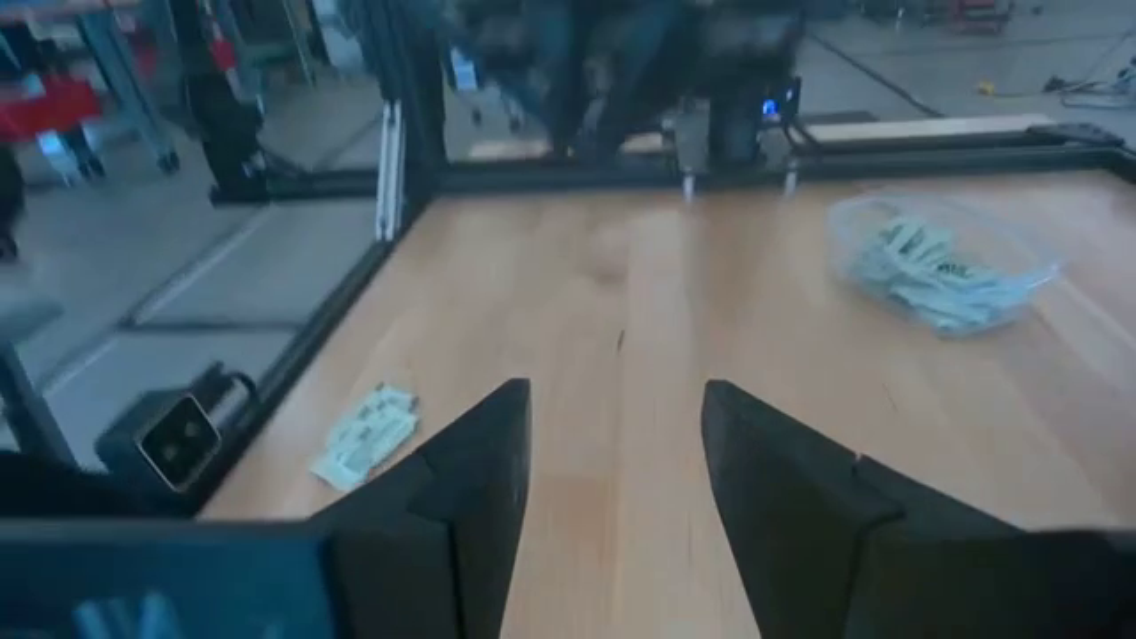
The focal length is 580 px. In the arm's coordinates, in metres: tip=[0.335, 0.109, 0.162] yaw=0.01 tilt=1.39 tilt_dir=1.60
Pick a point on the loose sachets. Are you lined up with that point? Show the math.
Loose sachets: at (364, 435)
Spot straight below the gripper: below the image
Gap right in the image ≈ -0.149 m
Gap up in the image ≈ 0.186 m
Image right, in the arm's axes = (cos(yaw), sin(yaw)) = (cos(0.01), sin(0.01)) = (1.000, 0.010)
Image up, in the arm's axes = (-sin(yaw), cos(yaw)) = (-0.010, 1.000)
Move = gap right · image right + gap up · image up = -0.149 · (1.000, 0.010) + 0.186 · (-0.010, 1.000) = (-0.151, 0.185) m
Goal = tip + move = (0.335, 0.109) + (-0.151, 0.185) = (0.184, 0.294) m
Length of the move = √((-0.151)² + 0.185²) = 0.239 m
Lined up (within 0.02 m)? 0.239 ≥ 0.02, so no
